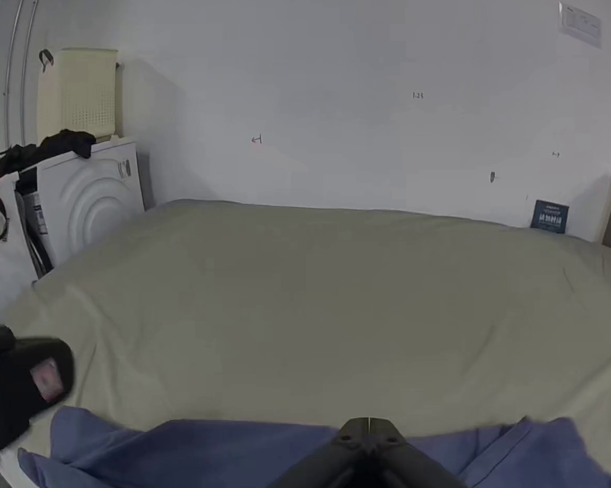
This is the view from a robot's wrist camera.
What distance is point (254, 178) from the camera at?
approximately 129.8 cm
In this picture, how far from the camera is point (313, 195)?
approximately 125.1 cm
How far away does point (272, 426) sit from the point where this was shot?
approximately 28.5 cm
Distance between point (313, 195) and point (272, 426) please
approximately 104.9 cm
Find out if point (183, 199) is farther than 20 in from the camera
yep
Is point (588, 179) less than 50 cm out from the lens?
nope
